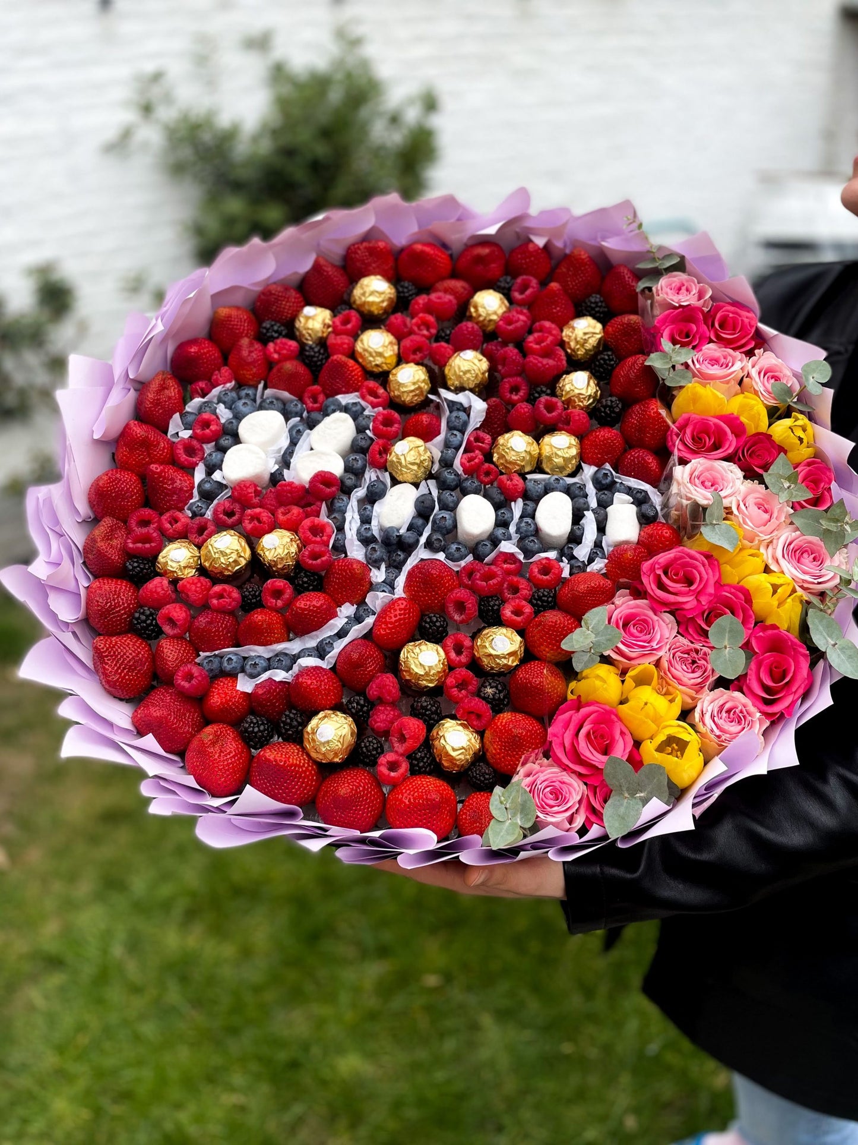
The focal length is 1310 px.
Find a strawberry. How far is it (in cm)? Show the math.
Pixel: (285, 774)
Edges: (253, 757), (318, 789)
Size in the image = √((318 - 253)² + (789 - 757)²) = 72 px
Actual size ≈ 4.1 cm
Distance = focal length · actual size / size in the image = 1310 · 4.1 / 72 = 74.6 cm
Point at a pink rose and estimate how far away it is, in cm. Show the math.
Pixel: (587, 738)
Edges: (548, 733), (633, 743)
Size in the image = √((633 - 548)² + (743 - 733)²) = 86 px
Actual size ≈ 4.8 cm
Distance = focal length · actual size / size in the image = 1310 · 4.8 / 86 = 73.1 cm
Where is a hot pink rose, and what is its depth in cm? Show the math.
Pixel: (775, 672)
Edges: (771, 719), (778, 627)
Size in the image = √((778 - 771)² + (719 - 627)²) = 92 px
Actual size ≈ 5.2 cm
Distance = focal length · actual size / size in the image = 1310 · 5.2 / 92 = 74.0 cm
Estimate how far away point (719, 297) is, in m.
0.855
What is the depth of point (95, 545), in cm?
78.4
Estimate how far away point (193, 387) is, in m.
0.842
